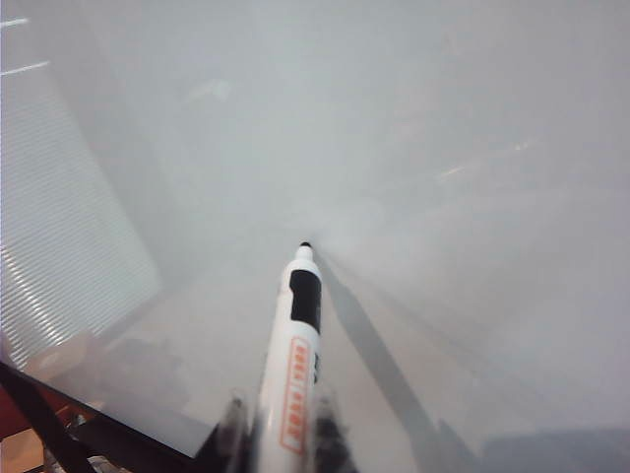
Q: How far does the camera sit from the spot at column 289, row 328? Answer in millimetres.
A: 126 millimeters
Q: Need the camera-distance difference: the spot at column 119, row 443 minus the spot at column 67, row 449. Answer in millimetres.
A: -418 millimeters
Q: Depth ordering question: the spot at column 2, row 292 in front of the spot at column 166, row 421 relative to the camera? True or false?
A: False
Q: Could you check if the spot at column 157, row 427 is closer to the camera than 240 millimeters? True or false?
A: False
